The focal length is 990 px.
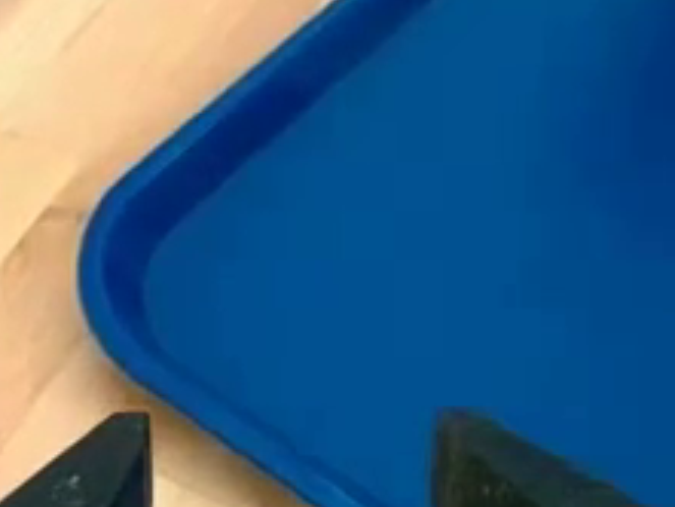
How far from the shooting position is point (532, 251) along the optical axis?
384 millimetres

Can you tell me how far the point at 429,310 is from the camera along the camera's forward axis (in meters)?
0.36

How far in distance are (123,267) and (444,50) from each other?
0.612ft

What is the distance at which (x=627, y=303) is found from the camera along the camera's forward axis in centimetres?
37.0

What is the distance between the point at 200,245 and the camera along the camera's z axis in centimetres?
37.6

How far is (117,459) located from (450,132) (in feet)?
1.15

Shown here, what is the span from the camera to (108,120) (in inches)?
16.43

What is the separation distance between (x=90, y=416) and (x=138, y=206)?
8.3 centimetres

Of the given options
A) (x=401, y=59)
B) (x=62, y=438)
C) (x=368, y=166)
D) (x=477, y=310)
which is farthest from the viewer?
(x=401, y=59)

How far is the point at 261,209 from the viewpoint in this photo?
1.278 ft

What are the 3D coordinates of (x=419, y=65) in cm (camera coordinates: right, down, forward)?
(3.5, -8.3, 44.9)

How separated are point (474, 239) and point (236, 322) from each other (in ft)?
0.32

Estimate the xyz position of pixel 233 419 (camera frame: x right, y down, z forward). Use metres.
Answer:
(-0.033, 0.052, 0.304)

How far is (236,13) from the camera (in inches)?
18.45

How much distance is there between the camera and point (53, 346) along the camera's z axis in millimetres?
344

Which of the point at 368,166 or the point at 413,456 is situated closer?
the point at 413,456

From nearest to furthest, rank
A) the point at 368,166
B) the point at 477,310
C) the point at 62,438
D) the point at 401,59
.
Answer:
1. the point at 62,438
2. the point at 477,310
3. the point at 368,166
4. the point at 401,59

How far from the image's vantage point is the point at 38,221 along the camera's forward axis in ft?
1.25

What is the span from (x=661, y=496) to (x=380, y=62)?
22.2cm

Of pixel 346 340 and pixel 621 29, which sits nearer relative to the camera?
pixel 346 340

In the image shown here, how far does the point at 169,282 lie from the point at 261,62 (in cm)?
10.7

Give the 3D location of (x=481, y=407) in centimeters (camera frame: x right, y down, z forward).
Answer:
(4.7, 5.2, 33.9)

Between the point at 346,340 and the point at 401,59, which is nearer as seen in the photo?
the point at 346,340
